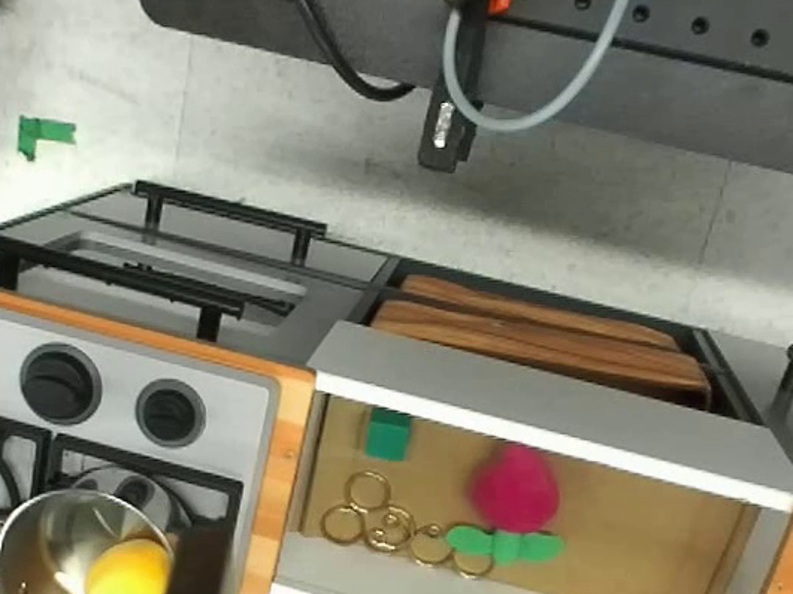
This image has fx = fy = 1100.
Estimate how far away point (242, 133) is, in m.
1.319
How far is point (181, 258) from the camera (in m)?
1.030
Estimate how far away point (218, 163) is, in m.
1.338
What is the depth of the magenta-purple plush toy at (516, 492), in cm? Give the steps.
Physical size ~ 6.4 cm
Endpoints: (488, 464), (547, 523)
Size in pixels = sqrt((547 - 488)**2 + (523 - 464)**2) = 83 px
Distance from the camera = focal length * physical size / size in pixels = 1100 * 6.4 / 83 = 84.8 cm
